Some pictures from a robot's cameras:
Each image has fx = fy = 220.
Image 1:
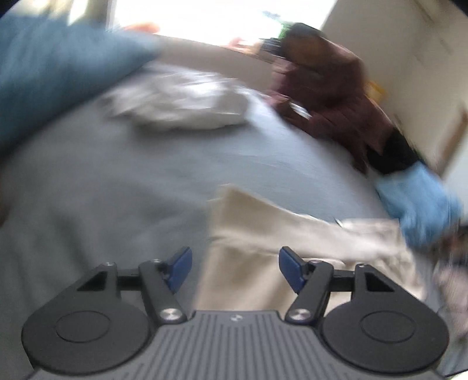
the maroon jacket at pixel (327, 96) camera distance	79.9 cm.
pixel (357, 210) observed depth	50.4 cm.
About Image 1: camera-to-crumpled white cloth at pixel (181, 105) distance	47.7 cm.
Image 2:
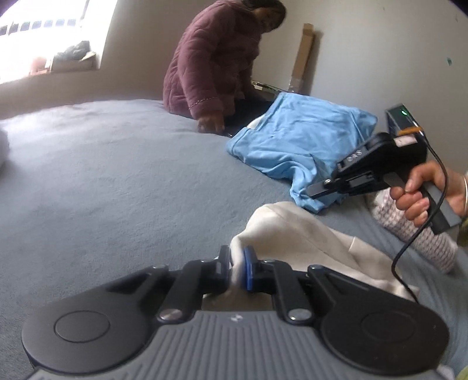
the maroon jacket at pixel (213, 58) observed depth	69.2 cm.
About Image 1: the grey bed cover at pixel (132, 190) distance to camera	30.1 cm.
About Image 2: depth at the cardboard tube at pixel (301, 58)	145.6 cm.
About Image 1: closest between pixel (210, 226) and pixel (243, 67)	Pixel (210, 226).
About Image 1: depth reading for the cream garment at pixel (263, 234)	30.0 cm.
